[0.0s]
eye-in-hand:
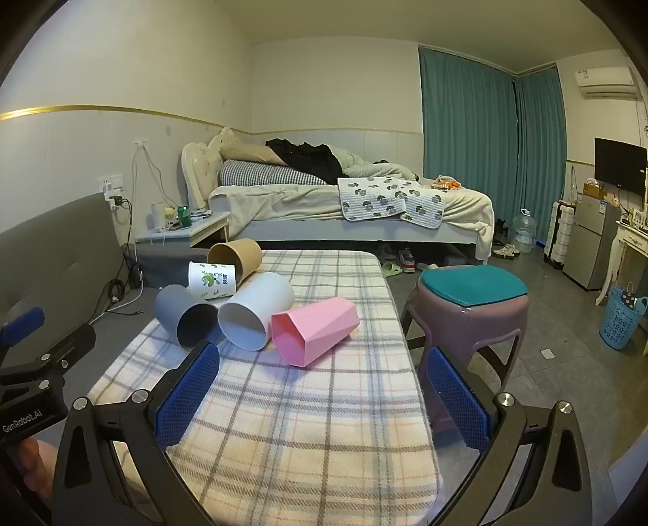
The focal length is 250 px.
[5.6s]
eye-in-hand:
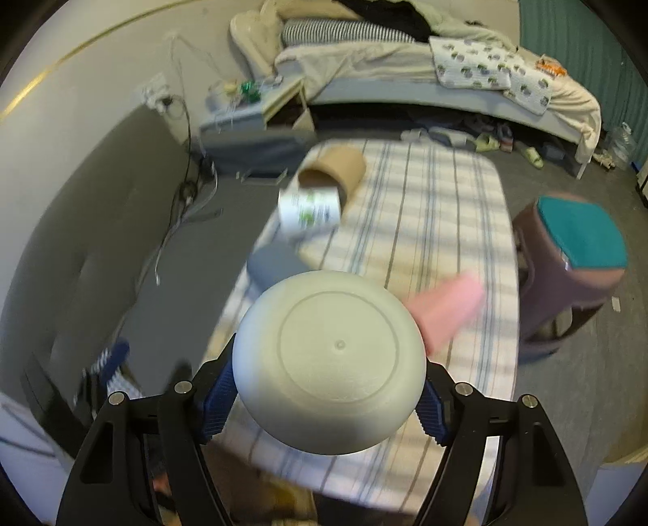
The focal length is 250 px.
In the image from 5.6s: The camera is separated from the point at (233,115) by 3 ft.
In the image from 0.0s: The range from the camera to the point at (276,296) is 1 ft.
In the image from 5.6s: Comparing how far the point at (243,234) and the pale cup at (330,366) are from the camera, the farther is the point at (243,234).
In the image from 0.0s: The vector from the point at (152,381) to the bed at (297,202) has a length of 5 ft.
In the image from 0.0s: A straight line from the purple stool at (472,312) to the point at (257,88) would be 11 ft long.
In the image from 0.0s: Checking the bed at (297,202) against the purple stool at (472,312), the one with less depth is the purple stool.
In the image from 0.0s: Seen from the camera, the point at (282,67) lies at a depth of 8 ft.
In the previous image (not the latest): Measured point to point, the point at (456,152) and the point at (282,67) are 8 ft apart.
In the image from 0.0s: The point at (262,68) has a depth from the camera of 8 ft.
